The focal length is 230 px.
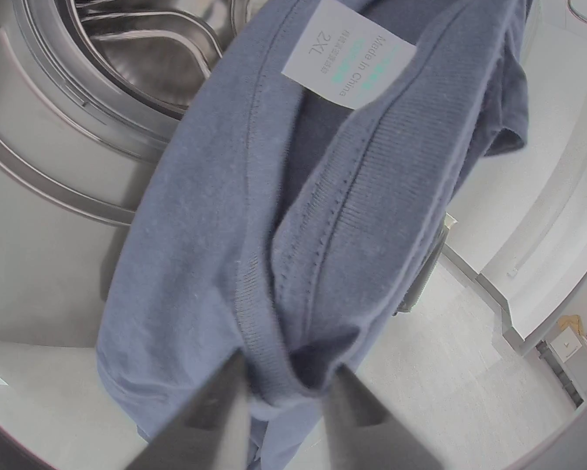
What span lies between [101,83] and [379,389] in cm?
63.6

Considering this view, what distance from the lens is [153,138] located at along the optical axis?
0.413ft

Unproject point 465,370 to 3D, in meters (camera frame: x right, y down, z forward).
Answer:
(0.629, 0.495, 0.637)

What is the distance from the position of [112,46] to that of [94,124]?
0.09 meters

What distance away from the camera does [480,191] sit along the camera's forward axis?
172.5 cm

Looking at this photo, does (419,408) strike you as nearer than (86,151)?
No

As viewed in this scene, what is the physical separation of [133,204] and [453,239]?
243.2 cm

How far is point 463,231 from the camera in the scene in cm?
185.1

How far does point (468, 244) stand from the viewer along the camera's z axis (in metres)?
1.82

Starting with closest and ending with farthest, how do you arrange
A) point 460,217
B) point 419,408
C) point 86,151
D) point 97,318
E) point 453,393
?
point 86,151
point 97,318
point 419,408
point 453,393
point 460,217

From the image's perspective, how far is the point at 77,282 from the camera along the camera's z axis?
15.4cm

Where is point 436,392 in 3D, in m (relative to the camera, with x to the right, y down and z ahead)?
(0.397, 0.434, 0.491)

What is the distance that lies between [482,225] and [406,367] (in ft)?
6.26

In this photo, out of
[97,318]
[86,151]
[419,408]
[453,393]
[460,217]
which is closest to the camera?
[86,151]

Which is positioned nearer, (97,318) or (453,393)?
(97,318)

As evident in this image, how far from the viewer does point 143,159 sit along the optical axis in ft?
0.44

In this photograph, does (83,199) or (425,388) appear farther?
(425,388)

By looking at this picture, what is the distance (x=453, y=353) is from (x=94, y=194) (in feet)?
3.43

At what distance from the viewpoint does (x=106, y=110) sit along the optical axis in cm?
9.9

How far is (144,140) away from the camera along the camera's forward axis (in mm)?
124

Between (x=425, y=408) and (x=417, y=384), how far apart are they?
6.9 centimetres

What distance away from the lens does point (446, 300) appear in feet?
3.61

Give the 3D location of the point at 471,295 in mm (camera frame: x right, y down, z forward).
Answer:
(1358, 467, 1453)
